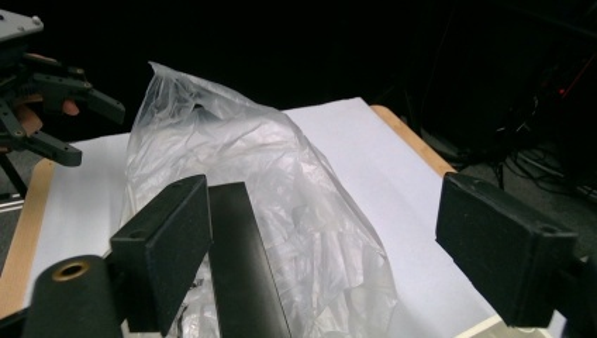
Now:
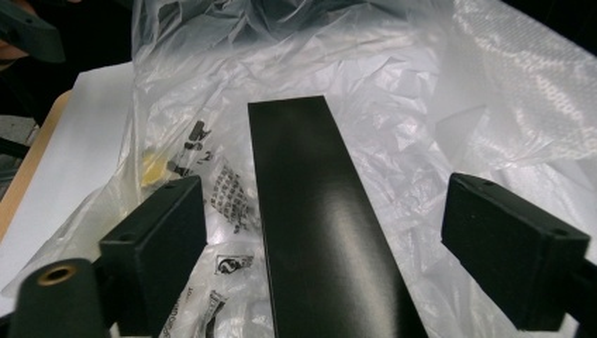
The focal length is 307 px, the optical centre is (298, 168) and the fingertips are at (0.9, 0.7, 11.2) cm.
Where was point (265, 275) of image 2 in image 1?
[211, 289]
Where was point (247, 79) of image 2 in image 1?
[195, 162]
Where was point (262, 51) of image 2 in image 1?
[205, 145]
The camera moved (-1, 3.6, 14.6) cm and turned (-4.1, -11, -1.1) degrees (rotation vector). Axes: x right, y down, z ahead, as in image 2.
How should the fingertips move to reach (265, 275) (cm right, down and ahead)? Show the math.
Same point in image 1: (211, 289)
Lens distortion: small, but the parallax is too slight for a reliable depth
Depth ≈ 16.6 cm
Right of the camera = (x - centre x) * depth / focal length = (265 - 298) * 16.6 / 307 = -1.8 cm
Down from the camera = (y - centre y) * depth / focal length = (275 - 168) * 16.6 / 307 = 5.8 cm
Offset = (right, down, depth) - fingertips = (-1.8, 5.8, 16.6) - (0.9, 0.7, 11.2) = (-2.7, 5.1, 5.4) cm
Between the fingers? no
